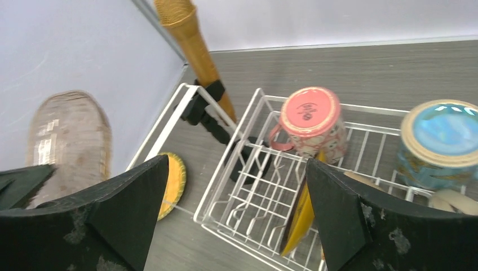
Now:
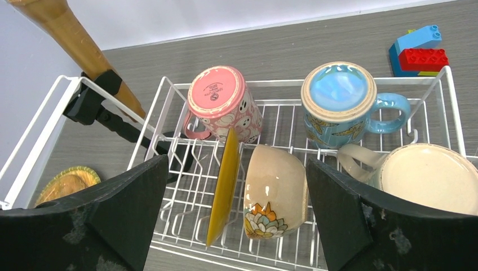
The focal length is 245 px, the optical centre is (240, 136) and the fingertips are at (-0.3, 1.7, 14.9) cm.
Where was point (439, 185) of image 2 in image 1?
out of view
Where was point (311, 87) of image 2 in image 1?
[416, 124]
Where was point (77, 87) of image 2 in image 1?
[193, 95]
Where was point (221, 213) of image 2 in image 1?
[302, 229]
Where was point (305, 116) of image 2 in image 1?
[401, 151]
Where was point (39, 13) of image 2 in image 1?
[179, 34]
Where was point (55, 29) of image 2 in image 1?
[186, 46]
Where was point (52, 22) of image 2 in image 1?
[186, 41]
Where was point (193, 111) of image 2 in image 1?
[285, 127]
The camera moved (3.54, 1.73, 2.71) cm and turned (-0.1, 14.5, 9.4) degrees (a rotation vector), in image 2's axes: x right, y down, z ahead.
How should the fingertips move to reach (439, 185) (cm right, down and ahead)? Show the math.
In image 1: out of view, so can't triangulate
Depth ≈ 19.2 cm
Right of the camera ≈ 15.8 cm
Down from the camera ≈ 3.9 cm
From the fingertips = (right, down, depth) - fingertips = (15.8, 3.9, 19.2) - (-0.3, 1.7, 14.9) = (16.1, 2.2, 4.3) cm
If I closed now, would that point be between the fingertips? no
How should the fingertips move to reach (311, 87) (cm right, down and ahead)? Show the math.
In image 1: (416, 124)
Lens distortion: small
With the camera's turn undone = (416, 124) rotated by (0.1, -14.5, -9.4) degrees = (332, 105)
Disparity in x = 332 - 311 = 21 px
Pixels from centre = 332 - 240 = 92 px
Depth = (focal length · move right - pixels from centre · move ahead) / disparity = (245 · 3.54 - 92 · 2.71) / 21 = (867.3 - 249.32) / 21 = 617.98 / 21 = 29.4 cm
Right of the camera = (x - centre x) · depth / focal length = (311 - 240) · 29.4 / 245 = 8.5 cm
Down from the camera = (y - centre y) · depth / focal length = (87 - 136) · 29.4 / 245 = -5.9 cm
From the fingertips = (right, down, depth) - fingertips = (8.5, -5.9, 29.4) - (-0.3, 1.7, 14.9) = (8.8, -7.6, 14.5) cm
If I closed now, would that point be between the fingertips? no
